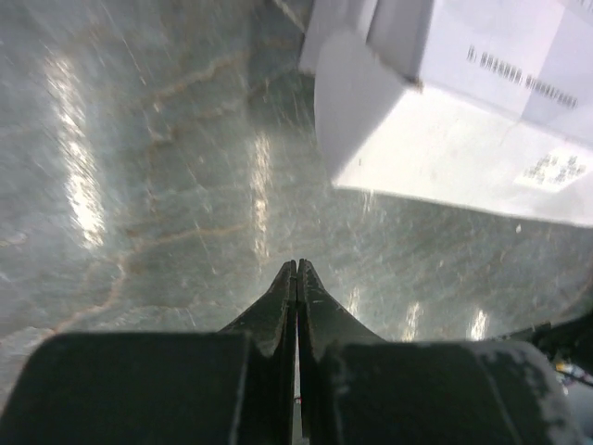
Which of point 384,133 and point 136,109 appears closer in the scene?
point 384,133

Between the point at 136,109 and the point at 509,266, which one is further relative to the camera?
the point at 509,266

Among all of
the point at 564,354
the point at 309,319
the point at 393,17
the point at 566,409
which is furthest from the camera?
the point at 564,354

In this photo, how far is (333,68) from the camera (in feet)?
0.580

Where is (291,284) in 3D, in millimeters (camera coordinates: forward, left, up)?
(115, 3, -19)

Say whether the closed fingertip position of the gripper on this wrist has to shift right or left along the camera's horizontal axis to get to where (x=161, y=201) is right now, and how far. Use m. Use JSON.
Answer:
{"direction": "left", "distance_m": 0.082}

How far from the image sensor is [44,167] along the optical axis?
186mm

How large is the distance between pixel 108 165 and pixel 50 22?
0.226ft

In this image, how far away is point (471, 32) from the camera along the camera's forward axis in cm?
14.3

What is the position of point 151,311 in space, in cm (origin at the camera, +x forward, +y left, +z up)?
(24.3, 10.1, -5.8)

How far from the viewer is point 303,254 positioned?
10.74 inches

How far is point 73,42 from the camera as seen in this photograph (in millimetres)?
170

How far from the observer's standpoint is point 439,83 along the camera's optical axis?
0.459ft

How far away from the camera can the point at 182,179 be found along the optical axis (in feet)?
0.707

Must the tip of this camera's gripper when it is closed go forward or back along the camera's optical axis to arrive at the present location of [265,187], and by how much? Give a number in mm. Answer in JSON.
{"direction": "forward", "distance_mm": 89}

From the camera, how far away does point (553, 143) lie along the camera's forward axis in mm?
187

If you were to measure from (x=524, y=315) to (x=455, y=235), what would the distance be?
0.203 m

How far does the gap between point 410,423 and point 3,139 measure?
21.9cm

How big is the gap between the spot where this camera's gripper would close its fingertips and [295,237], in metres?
0.115

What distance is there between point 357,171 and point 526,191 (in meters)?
0.125

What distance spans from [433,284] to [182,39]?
291mm

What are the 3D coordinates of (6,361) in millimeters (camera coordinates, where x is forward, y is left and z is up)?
(219, 179, -83)

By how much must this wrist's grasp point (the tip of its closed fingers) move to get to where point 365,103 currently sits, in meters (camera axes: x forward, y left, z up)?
(0.004, -0.028, 0.069)

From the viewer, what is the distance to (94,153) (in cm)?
19.2

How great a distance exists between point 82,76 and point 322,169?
0.147m

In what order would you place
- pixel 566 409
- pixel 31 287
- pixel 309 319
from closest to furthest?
pixel 566 409, pixel 309 319, pixel 31 287

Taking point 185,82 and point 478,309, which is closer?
point 185,82
